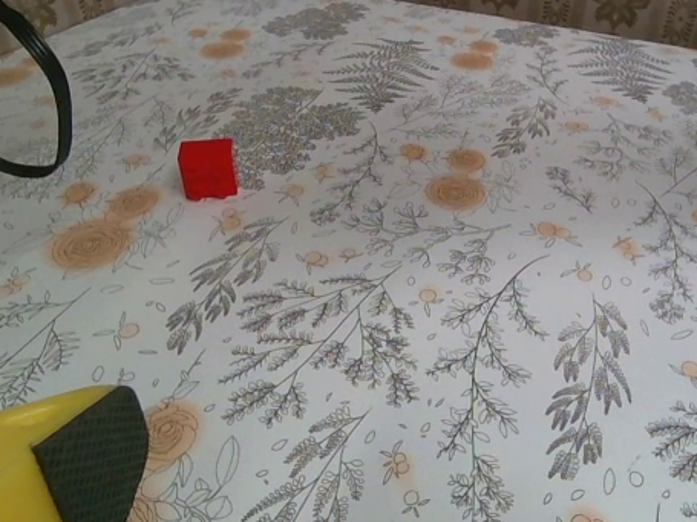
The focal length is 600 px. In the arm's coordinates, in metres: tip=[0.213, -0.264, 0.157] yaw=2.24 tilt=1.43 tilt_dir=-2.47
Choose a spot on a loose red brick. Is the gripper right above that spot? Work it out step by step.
Loose red brick: at (209, 167)
Going straight down, the gripper lands: below the picture
Gap right in the picture ≈ -0.131 m
Gap up in the picture ≈ 0.252 m
Picture right, in the arm's axes = (cos(yaw), sin(yaw)) = (cos(2.24), sin(2.24)) = (-0.620, 0.784)
Picture up, in the arm's axes = (-sin(yaw), cos(yaw)) = (-0.784, -0.620)
Move = gap right × picture right + gap up × picture up = -0.131 × (-0.620, 0.784) + 0.252 × (-0.784, -0.620) = (-0.116, -0.259) m
New position = tip + move = (0.213, -0.264) + (-0.116, -0.259) = (0.097, -0.523) m
Distance to move = √((-0.116)² + (-0.259)²) = 0.284 m
Lined up (within 0.02 m)? 0.284 ≥ 0.02, so no
